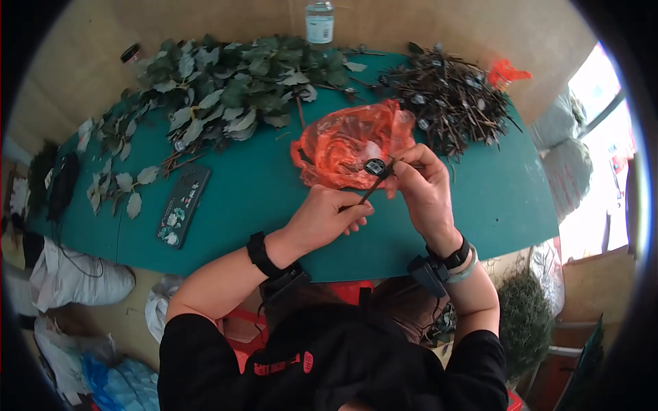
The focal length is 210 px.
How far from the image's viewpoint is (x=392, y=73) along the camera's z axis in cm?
41.4

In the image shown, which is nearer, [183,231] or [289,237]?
[289,237]

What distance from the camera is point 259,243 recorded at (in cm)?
27.2

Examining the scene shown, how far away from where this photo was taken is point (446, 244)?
0.758ft

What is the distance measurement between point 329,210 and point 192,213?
25.0 centimetres

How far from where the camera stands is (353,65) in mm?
446

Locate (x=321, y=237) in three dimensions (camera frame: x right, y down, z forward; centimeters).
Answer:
(0.1, 3.8, 26.0)

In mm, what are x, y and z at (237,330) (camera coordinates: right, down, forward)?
(-438, 658, 914)

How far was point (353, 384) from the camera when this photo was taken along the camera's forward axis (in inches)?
6.35

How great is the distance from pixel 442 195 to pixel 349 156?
18.6cm

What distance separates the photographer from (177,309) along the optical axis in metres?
0.23

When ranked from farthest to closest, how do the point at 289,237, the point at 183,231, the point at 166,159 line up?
the point at 166,159 > the point at 183,231 > the point at 289,237

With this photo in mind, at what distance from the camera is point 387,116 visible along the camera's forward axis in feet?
1.16

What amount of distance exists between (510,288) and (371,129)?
1.41 metres

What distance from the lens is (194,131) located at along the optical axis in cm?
32.1

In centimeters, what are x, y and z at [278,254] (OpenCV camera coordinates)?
(-5.2, 6.1, 25.8)

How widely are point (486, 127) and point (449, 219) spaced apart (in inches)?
12.65

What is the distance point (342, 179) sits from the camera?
33.5 centimetres

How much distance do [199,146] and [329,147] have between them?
26.6cm

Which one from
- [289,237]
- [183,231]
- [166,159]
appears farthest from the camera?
[166,159]

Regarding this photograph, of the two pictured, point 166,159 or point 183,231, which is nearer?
point 183,231

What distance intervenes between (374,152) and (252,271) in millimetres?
277
